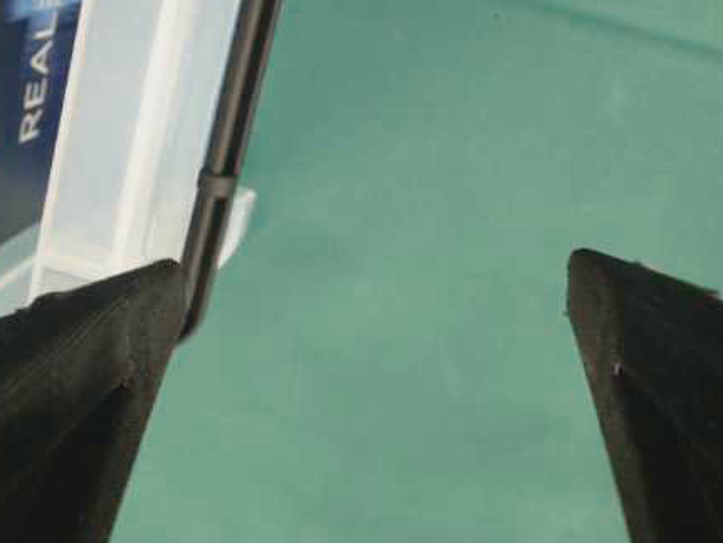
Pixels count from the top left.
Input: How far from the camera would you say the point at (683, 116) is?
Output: Roughly 13.9 in
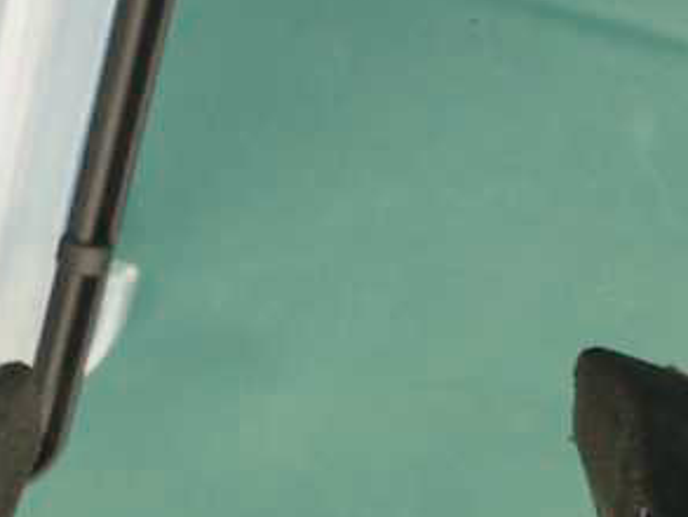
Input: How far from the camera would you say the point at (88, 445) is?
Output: Roughly 15.6 in
